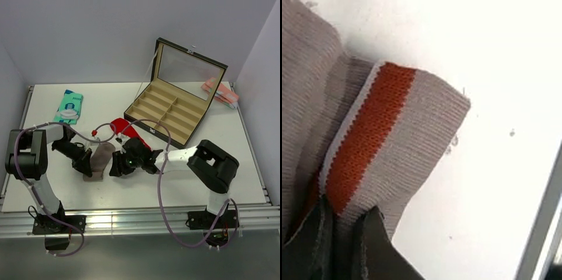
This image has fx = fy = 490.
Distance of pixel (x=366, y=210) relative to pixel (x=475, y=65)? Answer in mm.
88 mm.
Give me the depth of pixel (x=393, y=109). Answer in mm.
132 mm.
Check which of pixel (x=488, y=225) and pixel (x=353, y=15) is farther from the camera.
Pixel (x=488, y=225).
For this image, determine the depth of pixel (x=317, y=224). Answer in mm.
118 mm.
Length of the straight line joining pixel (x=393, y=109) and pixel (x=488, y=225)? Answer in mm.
116 mm.
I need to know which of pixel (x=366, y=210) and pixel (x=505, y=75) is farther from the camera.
Pixel (x=505, y=75).
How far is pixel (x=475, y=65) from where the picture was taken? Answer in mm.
198 mm.
